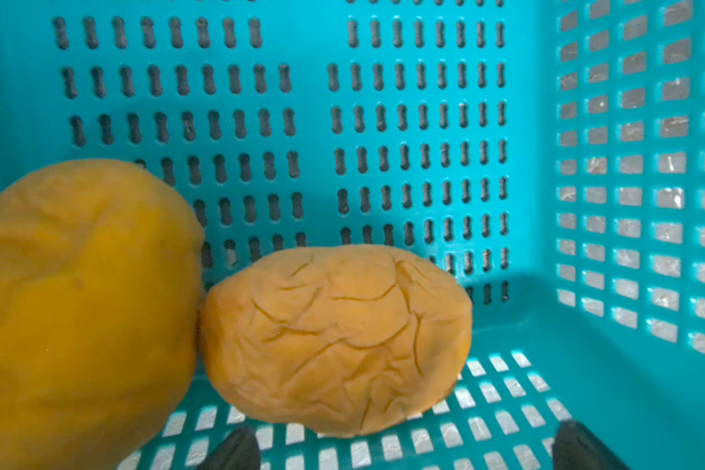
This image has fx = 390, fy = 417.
**If the teal basket at [604, 91] were slid to the potato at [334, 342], which way would it move in the image, down or up?
[A] down
[B] up**
A

**For the teal basket at [604, 91], the stationary target, which direction must the potato be moved horizontally in the image?
[A] right
[B] left**
A

**Is the gripper's fingertip position past the potato after moving 10 mm forward?
[A] No
[B] Yes**
A

